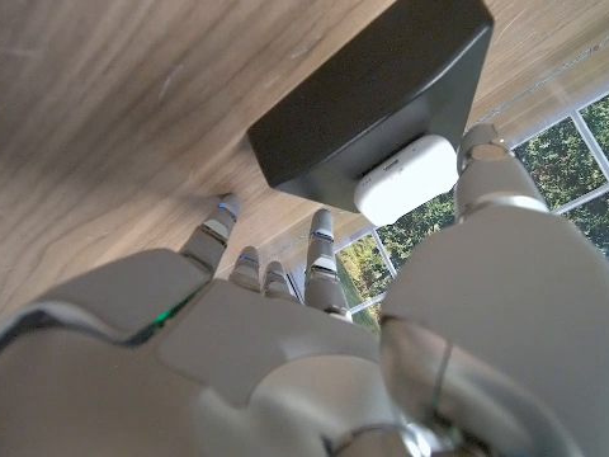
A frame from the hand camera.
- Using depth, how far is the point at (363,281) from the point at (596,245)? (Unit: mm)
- about 413 millimetres
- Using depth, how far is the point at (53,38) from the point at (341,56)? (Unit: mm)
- about 92 millimetres
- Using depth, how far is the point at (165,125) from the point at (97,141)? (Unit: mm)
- about 24 millimetres
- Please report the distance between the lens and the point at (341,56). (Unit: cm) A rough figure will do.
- about 12 centimetres
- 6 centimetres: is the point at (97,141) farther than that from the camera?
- yes
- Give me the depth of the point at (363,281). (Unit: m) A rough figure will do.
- about 0.63 metres
